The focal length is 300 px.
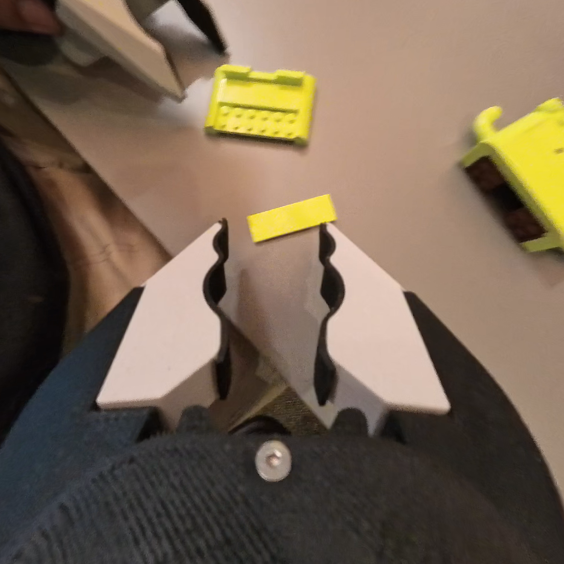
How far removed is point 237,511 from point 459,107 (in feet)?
0.731

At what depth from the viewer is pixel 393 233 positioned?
0.173 meters

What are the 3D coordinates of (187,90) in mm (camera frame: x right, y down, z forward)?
(-61, -124, 181)

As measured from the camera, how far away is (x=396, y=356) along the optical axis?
75 mm

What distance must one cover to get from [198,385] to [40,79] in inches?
9.38

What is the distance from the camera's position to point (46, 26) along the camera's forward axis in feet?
0.459

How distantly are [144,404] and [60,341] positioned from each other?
0.126m

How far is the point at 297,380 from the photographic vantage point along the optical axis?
0.553 ft

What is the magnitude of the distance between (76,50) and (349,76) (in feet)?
0.525

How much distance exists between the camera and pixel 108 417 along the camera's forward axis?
0.062 m

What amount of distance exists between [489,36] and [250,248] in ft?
0.664

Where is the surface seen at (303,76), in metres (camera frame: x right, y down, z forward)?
(0.012, -0.120, 0.165)

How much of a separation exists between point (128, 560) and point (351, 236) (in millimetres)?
156

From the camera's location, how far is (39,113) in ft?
0.744

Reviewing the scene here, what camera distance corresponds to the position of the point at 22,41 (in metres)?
0.184

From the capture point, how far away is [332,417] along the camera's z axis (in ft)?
0.544

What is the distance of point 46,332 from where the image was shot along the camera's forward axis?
0.151 meters

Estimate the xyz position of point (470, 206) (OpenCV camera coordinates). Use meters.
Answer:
(0.108, -0.045, 0.173)
